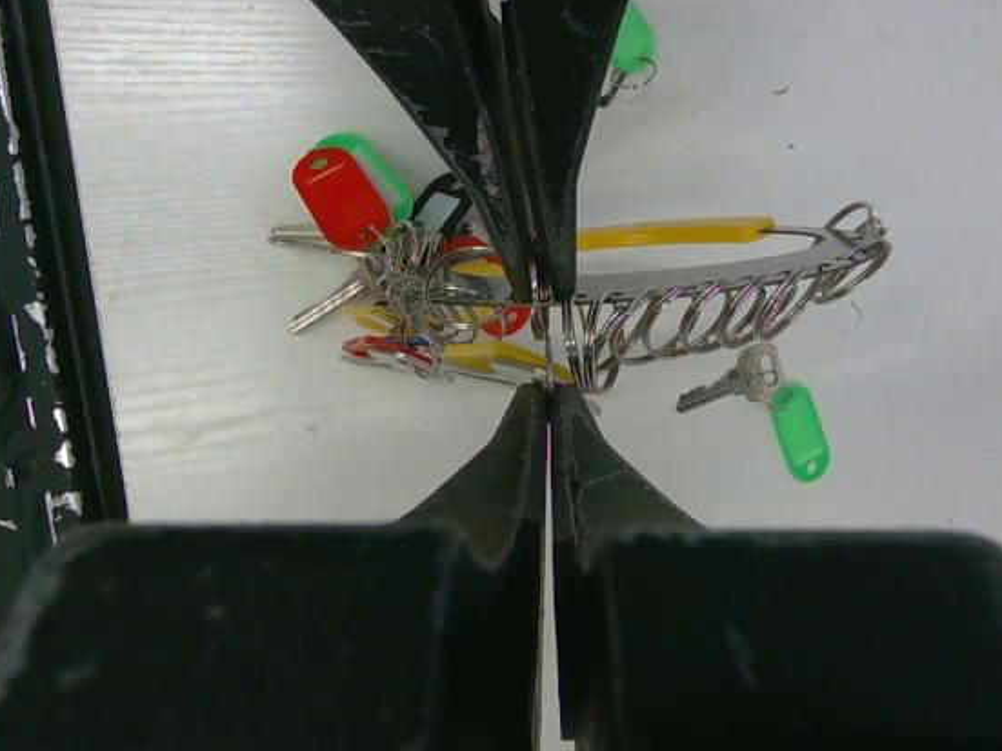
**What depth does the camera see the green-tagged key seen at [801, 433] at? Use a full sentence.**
The distance between the lens and the green-tagged key seen at [801, 433] is 31.9 centimetres.

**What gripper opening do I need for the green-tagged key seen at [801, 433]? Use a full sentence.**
The true width of the green-tagged key seen at [801, 433] is 2.1 centimetres.

